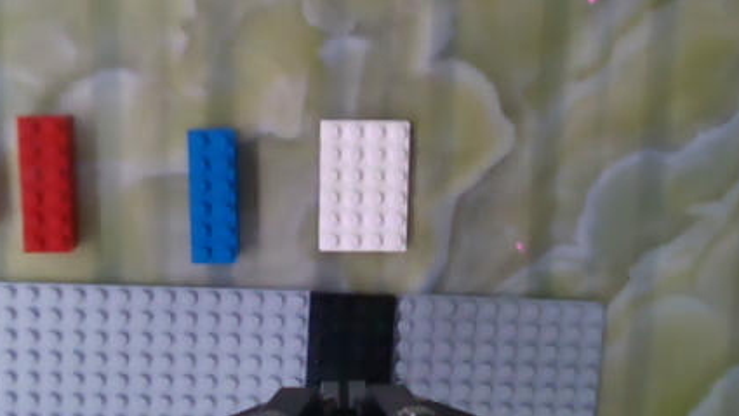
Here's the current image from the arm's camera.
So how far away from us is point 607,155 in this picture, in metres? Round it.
I'd say 0.27 m.

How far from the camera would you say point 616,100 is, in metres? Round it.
Maybe 0.26 m.

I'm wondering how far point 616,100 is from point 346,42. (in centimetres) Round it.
The distance is about 9 cm.

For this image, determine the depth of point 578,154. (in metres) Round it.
It's 0.27 m away.

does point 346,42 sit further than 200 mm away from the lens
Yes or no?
Yes

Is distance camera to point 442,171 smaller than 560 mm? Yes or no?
Yes

